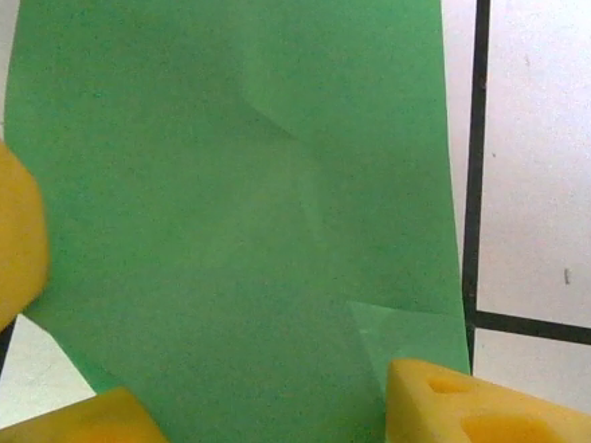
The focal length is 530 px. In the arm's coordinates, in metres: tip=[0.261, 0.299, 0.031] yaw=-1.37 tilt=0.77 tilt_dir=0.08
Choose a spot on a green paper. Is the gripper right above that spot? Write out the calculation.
Green paper: pixel (227, 113)
Going straight down, the gripper lands at: (290, 387)
Offset right in the image: about -0.014 m
Offset up in the image: about 0.059 m
Image right, in the arm's axes = (cos(yaw), sin(yaw)) = (cos(-1.37), sin(-1.37)) = (0.199, -0.980)
Image up, in the arm's axes = (-sin(yaw), cos(yaw)) = (0.980, 0.199)
Move = offset right * image right + offset up * image up = -0.014 * (0.199, -0.980) + 0.059 * (0.980, 0.199) = (0.055, 0.025) m
New position = tip + move = (0.261, 0.299) + (0.055, 0.025) = (0.316, 0.324) m
Length of the move = sqrt(0.055^2 + 0.025^2) = 0.060 m
Lined up (within 0.02 m)? 0.060 >= 0.02, so no
